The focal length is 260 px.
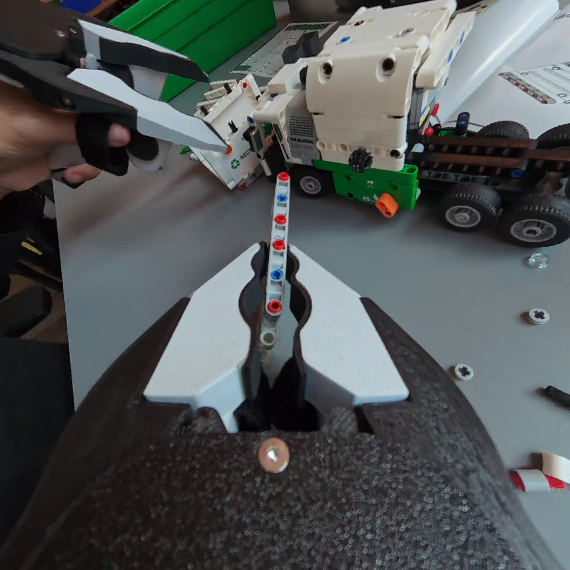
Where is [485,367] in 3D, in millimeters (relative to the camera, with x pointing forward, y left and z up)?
(134, -98, -40)

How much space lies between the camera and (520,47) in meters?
0.223

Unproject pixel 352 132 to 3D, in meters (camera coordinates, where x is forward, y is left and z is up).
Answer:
(0.148, -0.038, 0.088)

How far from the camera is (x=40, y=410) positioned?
0.205 m

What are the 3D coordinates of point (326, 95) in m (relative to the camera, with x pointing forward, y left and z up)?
(0.139, -0.023, 0.104)

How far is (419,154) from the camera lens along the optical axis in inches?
6.68

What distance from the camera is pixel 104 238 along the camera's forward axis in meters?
0.300

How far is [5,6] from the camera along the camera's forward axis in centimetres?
14.9

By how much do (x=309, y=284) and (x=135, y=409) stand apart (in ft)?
0.220

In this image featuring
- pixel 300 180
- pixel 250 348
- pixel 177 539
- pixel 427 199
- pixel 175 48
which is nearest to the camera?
pixel 177 539

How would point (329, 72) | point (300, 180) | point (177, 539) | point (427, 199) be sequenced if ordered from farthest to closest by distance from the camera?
point (300, 180), point (427, 199), point (329, 72), point (177, 539)

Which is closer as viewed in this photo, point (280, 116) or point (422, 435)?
point (422, 435)

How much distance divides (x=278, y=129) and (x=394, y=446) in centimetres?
18.7

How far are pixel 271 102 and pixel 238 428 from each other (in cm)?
21.2

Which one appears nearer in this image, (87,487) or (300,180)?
(87,487)

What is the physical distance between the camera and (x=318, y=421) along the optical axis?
14.3 cm

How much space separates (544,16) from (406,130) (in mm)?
245

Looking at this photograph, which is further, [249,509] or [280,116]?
[280,116]

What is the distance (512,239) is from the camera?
152mm

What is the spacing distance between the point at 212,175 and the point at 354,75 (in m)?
0.204

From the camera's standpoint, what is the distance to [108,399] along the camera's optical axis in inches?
2.48

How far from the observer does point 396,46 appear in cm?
11.6

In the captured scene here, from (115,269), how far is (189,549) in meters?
0.281
